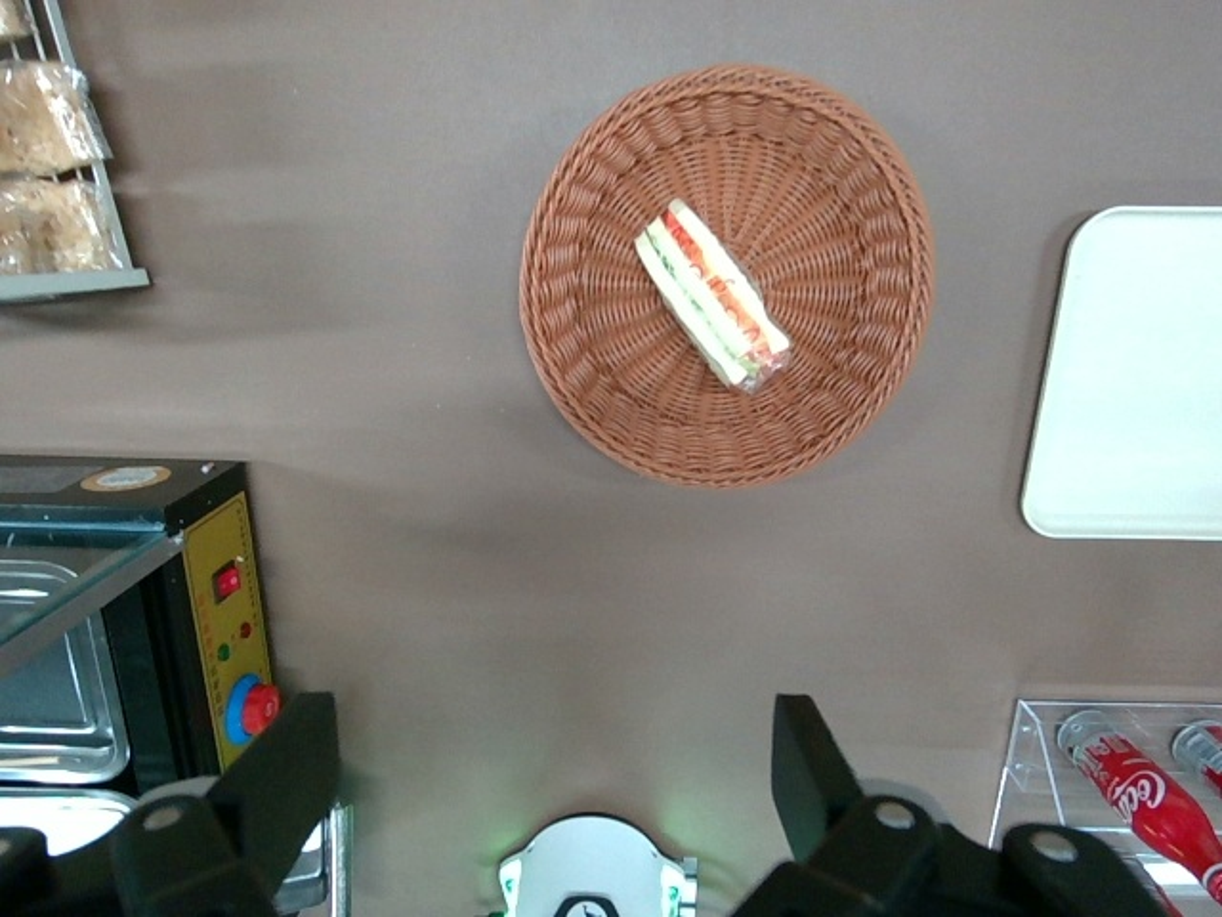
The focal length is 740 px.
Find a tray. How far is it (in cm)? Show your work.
Pixel: (1127, 447)
Edge pixels: (1121, 207), (1121, 537)
Size in the image = 537 - 207 = 330 px
True size: about 27.3 cm
Depth = focal length * true size / size in the image = 740 * 27.3 / 330 = 61.2 cm
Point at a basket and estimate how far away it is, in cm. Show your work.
Pixel: (799, 182)
Edge pixels: (632, 468), (823, 86)
Size in the image = sqrt((823 - 632)^2 + (468 - 86)^2) = 427 px
True size: about 29.4 cm
Depth = focal length * true size / size in the image = 740 * 29.4 / 427 = 51.0 cm
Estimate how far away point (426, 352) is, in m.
0.60
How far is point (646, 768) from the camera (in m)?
0.72
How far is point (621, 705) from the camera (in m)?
0.70
